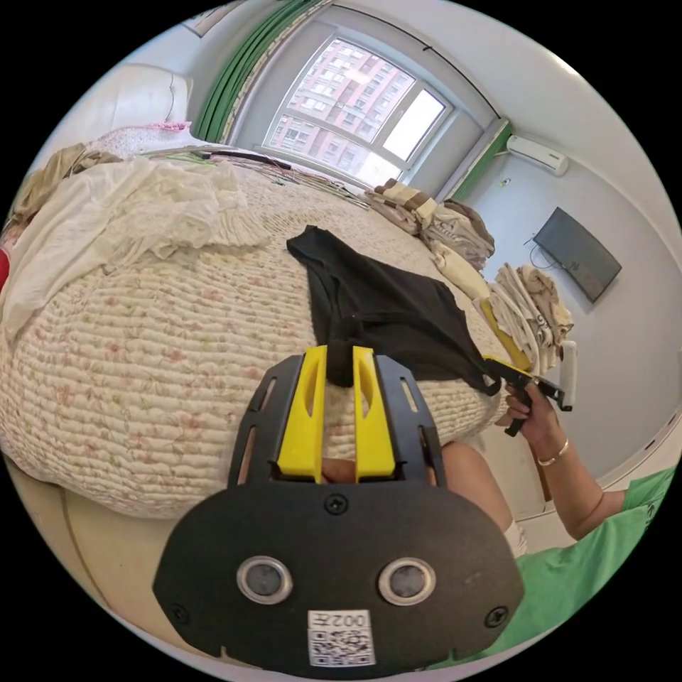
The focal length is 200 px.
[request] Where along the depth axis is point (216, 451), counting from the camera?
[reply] Roughly 115 millimeters from the viewpoint.
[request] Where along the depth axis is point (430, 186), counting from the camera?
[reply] Roughly 2155 millimeters from the viewpoint.
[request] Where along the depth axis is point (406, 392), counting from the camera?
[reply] Roughly 93 millimeters from the viewpoint.
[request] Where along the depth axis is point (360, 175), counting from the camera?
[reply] Roughly 2114 millimeters from the viewpoint.
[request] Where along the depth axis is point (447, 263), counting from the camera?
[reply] Roughly 704 millimeters from the viewpoint.
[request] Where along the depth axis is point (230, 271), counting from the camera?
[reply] Roughly 207 millimeters from the viewpoint.
